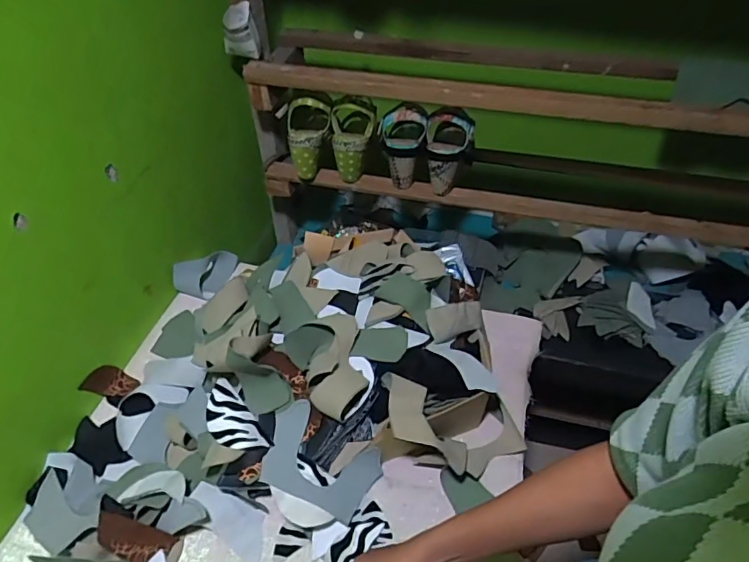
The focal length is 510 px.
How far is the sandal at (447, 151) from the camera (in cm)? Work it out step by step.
Opposite edges: (453, 107), (442, 196)
Actual size ~ 16.1 cm
Size in the image = sqrt((453 - 442)**2 + (196 - 107)**2) = 90 px
Depth = focal length * actual size / size in the image = 510 * 16.1 / 90 = 91.2 cm
